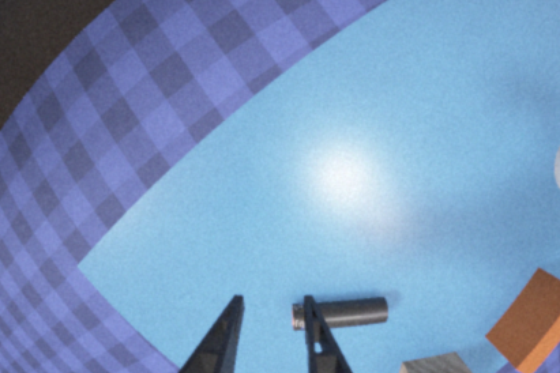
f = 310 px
How much approach distance remains between the fingertips and the block @ x=536, y=321 (millimetres)? Digits only.

42

How much approach distance remains between the fingertips and the battery (millimetres)? Digits only.

58

How much approach distance remains between the fingertips and point x=260, y=71 (millimetres)? Digits only.

100

How much approach distance remains between the fingertips and point x=72, y=192 (millimetres)? Digits only.

78

How much approach distance remains between the fingertips and point x=417, y=365 (millimetres)? Digits only.

59

Please say if the battery is on the left or right of the tool.

right

What's the left-right separation from the fingertips to point x=260, y=71 (millimetres)? Digits only. Count left as positive.

12

Need to align with the block @ x=536, y=321: what's my horizontal and vertical correction (millimetres)? Digits only. Use signs: + is left and up.

[-228, -96]

